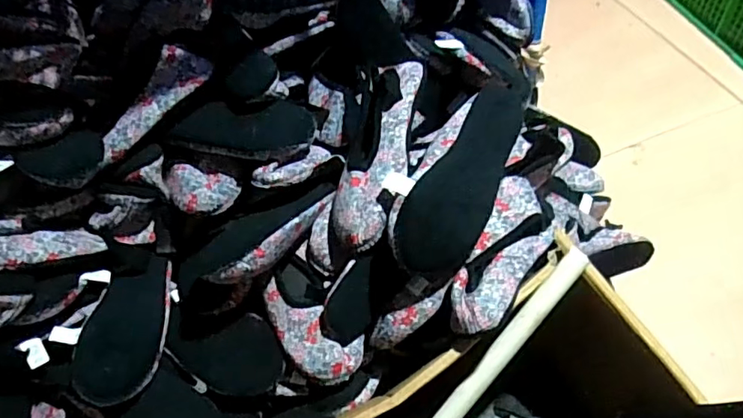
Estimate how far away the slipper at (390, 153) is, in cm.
67.0
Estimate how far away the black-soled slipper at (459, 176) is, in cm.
62.9
